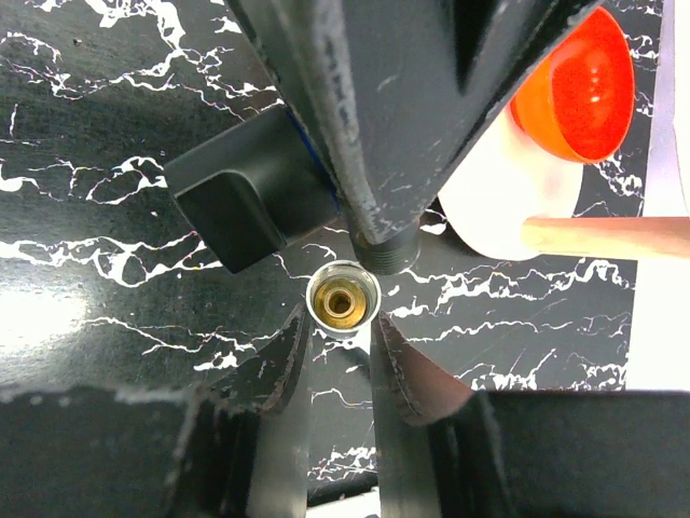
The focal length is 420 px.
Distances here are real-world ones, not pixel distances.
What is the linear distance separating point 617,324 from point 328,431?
0.398 metres

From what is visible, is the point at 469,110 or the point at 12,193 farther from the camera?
the point at 12,193

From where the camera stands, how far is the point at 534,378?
0.101 meters

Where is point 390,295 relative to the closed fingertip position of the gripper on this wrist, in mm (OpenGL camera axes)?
(35, -6, -187)

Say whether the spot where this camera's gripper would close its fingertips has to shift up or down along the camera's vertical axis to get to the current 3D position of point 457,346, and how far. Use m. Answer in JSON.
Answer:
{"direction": "down", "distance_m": 0.055}

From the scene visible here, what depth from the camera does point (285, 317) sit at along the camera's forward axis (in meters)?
0.293

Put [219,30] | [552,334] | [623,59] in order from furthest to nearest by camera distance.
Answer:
[552,334], [623,59], [219,30]

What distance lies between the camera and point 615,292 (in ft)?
1.652

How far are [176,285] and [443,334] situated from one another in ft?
0.734

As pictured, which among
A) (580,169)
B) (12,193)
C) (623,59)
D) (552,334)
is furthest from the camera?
(552,334)

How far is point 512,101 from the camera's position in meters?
0.339

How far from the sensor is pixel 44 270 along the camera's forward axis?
0.222m

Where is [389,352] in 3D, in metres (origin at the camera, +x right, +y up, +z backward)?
(0.010, -0.022, -0.104)

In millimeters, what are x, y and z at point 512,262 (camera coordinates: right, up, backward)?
(158, 1, -406)

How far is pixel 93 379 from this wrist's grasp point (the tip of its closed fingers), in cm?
8.1

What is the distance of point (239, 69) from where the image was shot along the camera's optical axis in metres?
0.264

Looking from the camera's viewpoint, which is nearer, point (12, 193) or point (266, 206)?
point (266, 206)

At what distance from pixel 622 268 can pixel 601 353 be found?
107 millimetres

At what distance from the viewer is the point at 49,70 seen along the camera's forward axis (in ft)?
0.710

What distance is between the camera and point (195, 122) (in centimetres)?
25.4

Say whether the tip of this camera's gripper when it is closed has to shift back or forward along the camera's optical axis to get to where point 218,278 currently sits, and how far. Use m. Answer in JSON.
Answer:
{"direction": "forward", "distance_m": 0.119}

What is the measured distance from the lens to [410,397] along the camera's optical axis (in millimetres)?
77

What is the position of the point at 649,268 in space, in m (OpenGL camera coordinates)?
(0.372, -0.006, -0.518)

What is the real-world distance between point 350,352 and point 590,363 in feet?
1.077

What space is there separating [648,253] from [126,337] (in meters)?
0.336

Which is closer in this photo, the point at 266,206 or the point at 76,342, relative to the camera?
the point at 266,206

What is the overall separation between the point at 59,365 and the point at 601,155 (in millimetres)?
392
